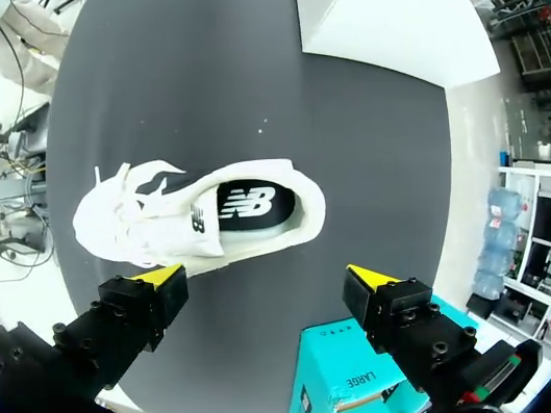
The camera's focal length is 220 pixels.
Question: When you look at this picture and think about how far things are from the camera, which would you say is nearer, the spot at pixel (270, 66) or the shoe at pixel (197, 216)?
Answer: the shoe at pixel (197, 216)

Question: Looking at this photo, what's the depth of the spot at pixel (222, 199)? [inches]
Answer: roughly 8.7 in

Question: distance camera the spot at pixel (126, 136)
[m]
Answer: roughly 0.222 m

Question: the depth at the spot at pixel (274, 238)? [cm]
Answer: roughly 19.0 cm

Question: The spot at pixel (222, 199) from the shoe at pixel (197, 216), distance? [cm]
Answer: roughly 6.3 cm

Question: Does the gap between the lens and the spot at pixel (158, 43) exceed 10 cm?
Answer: yes

